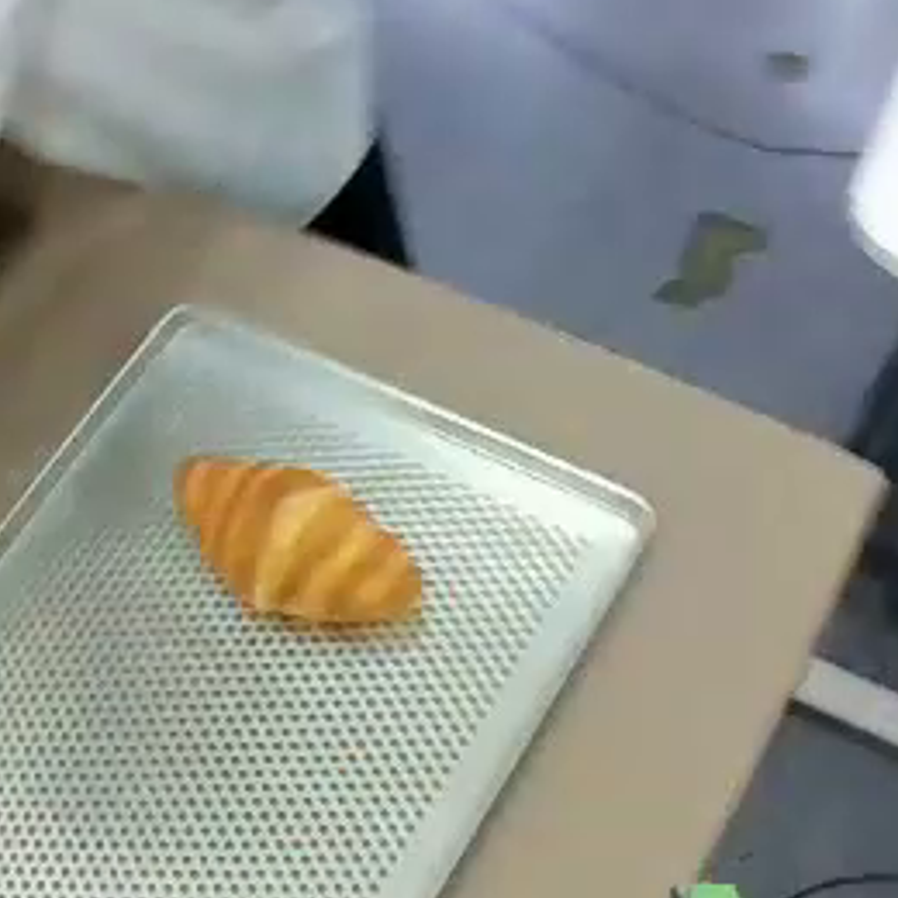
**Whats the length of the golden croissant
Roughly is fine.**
approx. 12cm

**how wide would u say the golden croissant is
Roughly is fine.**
approx. 7cm

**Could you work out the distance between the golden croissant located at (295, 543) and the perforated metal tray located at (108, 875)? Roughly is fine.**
approx. 18cm

